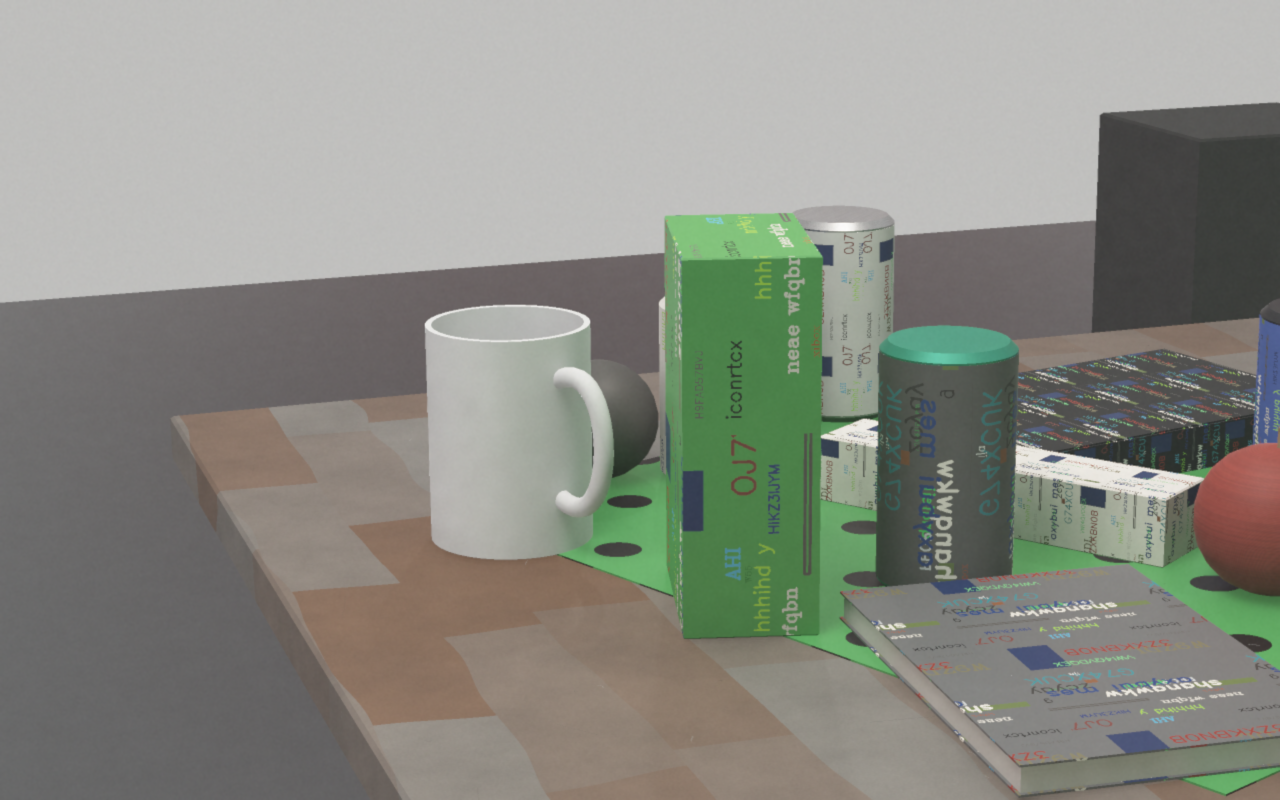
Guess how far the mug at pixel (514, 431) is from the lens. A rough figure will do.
1.3 m.
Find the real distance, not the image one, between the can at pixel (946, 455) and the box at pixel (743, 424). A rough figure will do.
0.1 m.
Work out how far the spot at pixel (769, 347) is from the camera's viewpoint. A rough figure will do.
1.1 m.
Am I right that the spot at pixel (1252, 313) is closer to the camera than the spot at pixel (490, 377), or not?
No.
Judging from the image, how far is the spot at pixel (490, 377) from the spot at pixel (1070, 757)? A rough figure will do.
0.4 m.
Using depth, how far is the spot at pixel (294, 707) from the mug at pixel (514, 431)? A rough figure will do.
2.0 m.
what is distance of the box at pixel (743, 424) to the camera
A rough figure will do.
1.1 m.
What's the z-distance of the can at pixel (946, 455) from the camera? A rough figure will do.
1.2 m.
